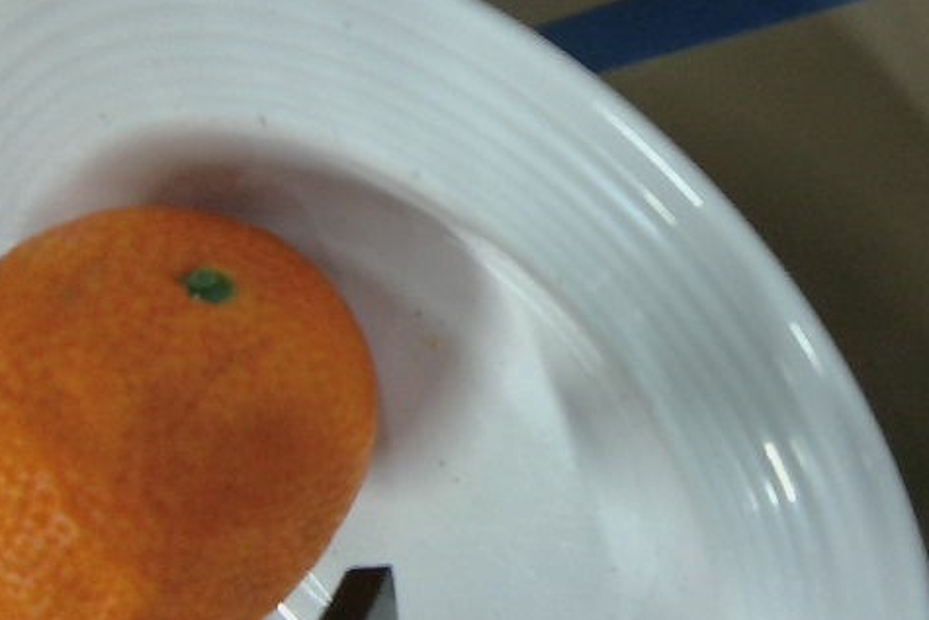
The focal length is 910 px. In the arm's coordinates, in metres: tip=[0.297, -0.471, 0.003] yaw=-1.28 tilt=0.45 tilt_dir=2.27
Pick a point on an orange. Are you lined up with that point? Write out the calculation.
Orange: at (155, 437)
Spot straight below the gripper: (667, 579)
Gap right in the image ≈ -0.054 m
Gap up in the image ≈ 0.043 m
Image right, in the arm's axes = (cos(yaw), sin(yaw)) = (cos(-1.28), sin(-1.28)) = (0.287, -0.958)
Image up, in the arm's axes = (-sin(yaw), cos(yaw)) = (0.958, 0.287)
Move = gap right × image right + gap up × image up = -0.054 × (0.287, -0.958) + 0.043 × (0.958, 0.287) = (0.026, 0.064) m
Goal = tip + move = (0.297, -0.471) + (0.026, 0.064) = (0.323, -0.407) m
Distance to move = √(0.026² + 0.064²) = 0.069 m
Lined up (within 0.02 m)? 0.069 ≥ 0.02, so no
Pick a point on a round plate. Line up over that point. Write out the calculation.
Round plate: at (617, 212)
Spot straight below the gripper: (667, 579)
Gap right in the image ≈ 0.003 m
Gap up in the image ≈ 0.072 m
Image right, in the arm's axes = (cos(yaw), sin(yaw)) = (cos(-1.28), sin(-1.28)) = (0.287, -0.958)
Image up, in the arm's axes = (-sin(yaw), cos(yaw)) = (0.958, 0.287)
Move = gap right × image right + gap up × image up = 0.003 × (0.287, -0.958) + 0.072 × (0.958, 0.287) = (0.070, 0.018) m
Goal = tip + move = (0.297, -0.471) + (0.070, 0.018) = (0.367, -0.453) m
Distance to move = √(0.070² + 0.018²) = 0.072 m
Already lined up (within 0.02 m)? 0.072 ≥ 0.02, so no
